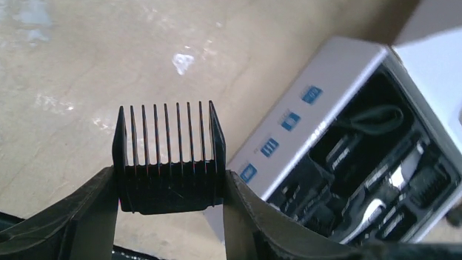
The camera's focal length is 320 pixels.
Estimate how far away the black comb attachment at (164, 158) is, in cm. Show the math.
Physical span ≈ 4.8 cm
Edges: (113, 162), (225, 154)
Span in the image = sqrt((225 - 113)^2 + (162 - 154)^2) = 112 px
Depth = focal length * physical span / span in the image = 320 * 4.8 / 112 = 13.7 cm
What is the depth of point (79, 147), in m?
0.253
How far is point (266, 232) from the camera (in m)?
0.076
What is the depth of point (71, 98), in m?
0.236
